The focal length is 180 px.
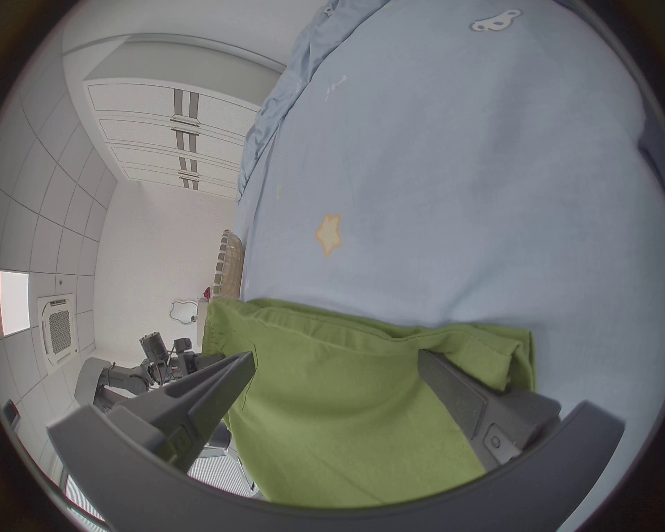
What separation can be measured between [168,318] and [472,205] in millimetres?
4036

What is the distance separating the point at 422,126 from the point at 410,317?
4.51 inches

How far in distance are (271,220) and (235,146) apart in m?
1.467

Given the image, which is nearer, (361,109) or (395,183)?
(395,183)

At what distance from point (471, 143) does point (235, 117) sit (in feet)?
4.903

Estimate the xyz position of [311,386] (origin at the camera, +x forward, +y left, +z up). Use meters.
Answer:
(0.134, 0.017, -0.101)

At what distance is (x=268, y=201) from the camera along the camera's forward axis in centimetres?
36.3

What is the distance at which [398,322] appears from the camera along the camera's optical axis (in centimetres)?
8.9

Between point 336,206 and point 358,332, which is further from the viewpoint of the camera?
point 336,206

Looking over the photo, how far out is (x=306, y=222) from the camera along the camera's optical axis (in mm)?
196

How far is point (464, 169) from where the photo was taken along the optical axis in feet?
0.223

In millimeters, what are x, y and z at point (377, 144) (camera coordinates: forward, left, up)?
(119, -35, 93)

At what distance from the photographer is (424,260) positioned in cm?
8.3

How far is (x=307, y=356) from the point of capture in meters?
0.137

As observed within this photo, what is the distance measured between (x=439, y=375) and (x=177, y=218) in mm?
3707

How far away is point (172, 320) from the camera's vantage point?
2.550 metres

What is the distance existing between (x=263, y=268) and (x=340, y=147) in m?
0.237

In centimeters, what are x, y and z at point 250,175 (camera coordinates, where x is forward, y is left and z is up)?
(83.2, 42.2, 47.7)

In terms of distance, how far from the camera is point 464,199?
0.068 metres

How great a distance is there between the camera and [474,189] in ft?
0.211

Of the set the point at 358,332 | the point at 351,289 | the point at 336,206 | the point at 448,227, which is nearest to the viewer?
the point at 448,227

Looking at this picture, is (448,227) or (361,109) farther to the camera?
(361,109)

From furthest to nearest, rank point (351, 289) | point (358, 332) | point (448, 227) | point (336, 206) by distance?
point (336, 206)
point (351, 289)
point (358, 332)
point (448, 227)
